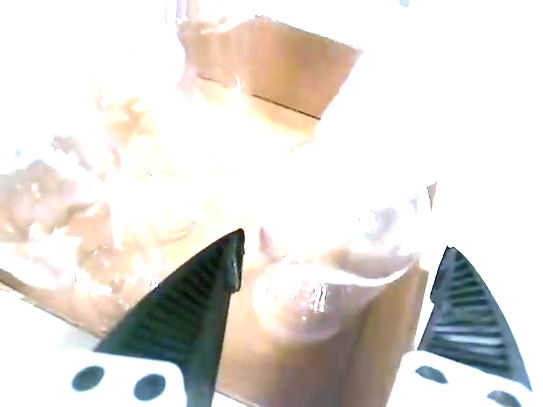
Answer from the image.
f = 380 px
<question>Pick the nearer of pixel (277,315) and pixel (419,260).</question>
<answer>pixel (419,260)</answer>
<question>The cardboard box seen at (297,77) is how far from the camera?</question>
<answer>205 mm</answer>
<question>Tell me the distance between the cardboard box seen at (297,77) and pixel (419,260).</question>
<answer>123 mm</answer>
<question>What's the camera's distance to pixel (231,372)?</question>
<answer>157 mm</answer>
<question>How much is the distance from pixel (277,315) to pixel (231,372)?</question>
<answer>30 mm</answer>
